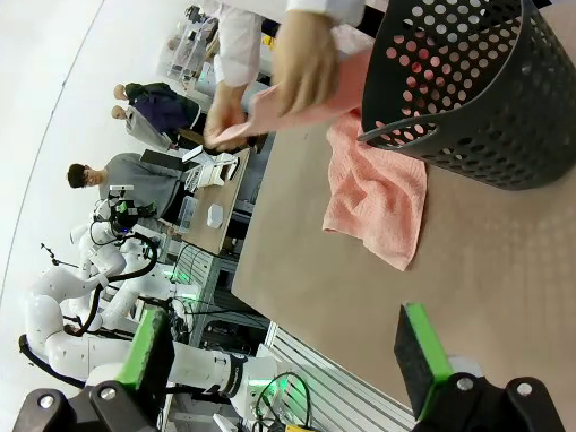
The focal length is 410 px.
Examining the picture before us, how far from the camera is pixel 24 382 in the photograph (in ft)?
11.680

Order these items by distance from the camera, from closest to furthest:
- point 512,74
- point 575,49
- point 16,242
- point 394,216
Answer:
point 512,74, point 575,49, point 394,216, point 16,242

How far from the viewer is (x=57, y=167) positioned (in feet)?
12.324

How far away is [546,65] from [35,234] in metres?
4.453

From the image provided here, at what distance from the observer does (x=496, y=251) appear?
471 mm

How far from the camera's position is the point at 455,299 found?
511 millimetres

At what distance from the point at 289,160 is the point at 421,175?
598mm

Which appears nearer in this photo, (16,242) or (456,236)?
(456,236)

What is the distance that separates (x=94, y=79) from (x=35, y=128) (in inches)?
32.14

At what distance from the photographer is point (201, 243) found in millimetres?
2340

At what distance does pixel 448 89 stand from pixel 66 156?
4153 mm

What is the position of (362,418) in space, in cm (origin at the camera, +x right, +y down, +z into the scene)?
(16.0, 42.6, 77.8)

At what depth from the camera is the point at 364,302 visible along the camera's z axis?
26.85 inches

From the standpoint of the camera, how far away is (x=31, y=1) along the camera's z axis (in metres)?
3.390

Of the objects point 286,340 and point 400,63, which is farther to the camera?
point 286,340

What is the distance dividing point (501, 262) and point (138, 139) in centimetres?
408.7

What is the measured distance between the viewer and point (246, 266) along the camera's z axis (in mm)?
1230

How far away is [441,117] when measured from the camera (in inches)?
12.25

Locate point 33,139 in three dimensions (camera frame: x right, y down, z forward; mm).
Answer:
(-2628, -783, 3606)

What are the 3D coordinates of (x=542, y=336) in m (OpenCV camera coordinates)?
(0.280, 0.133, 0.375)

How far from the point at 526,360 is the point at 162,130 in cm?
384.3

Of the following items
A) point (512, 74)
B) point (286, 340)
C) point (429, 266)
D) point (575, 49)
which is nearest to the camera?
point (512, 74)
